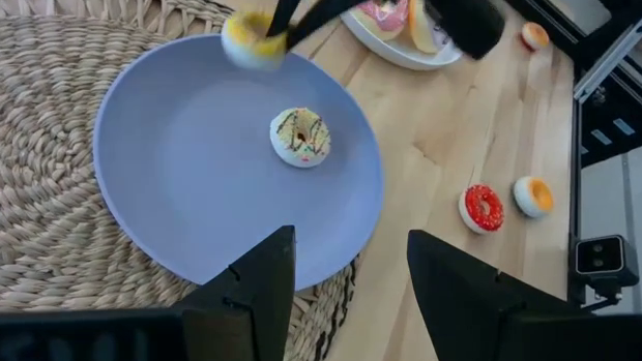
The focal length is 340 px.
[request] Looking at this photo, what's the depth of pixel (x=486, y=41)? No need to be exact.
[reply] Approx. 7 in
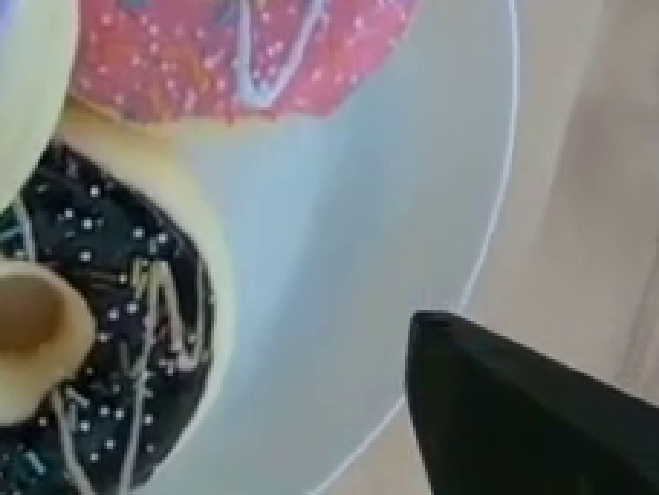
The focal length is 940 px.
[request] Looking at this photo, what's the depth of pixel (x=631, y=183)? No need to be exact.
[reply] Approx. 10 in
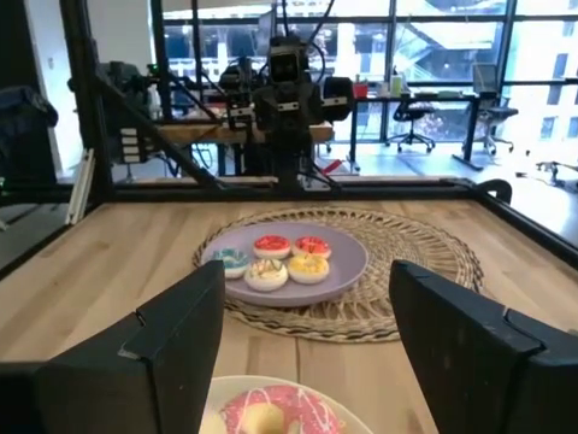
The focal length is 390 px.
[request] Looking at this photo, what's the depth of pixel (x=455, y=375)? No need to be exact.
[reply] Approx. 3 in
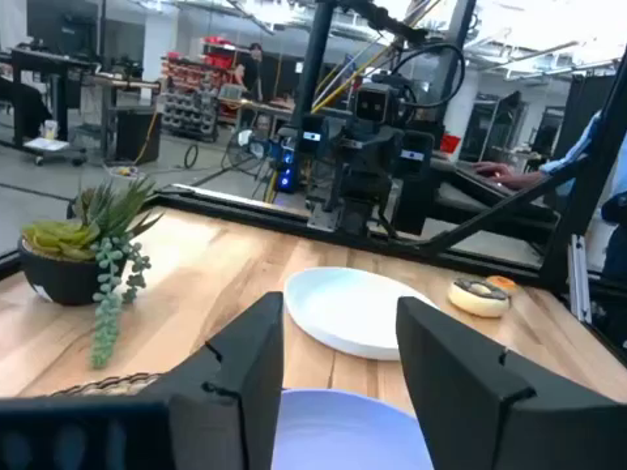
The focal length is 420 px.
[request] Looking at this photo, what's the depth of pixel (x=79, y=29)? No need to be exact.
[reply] Approx. 138 in
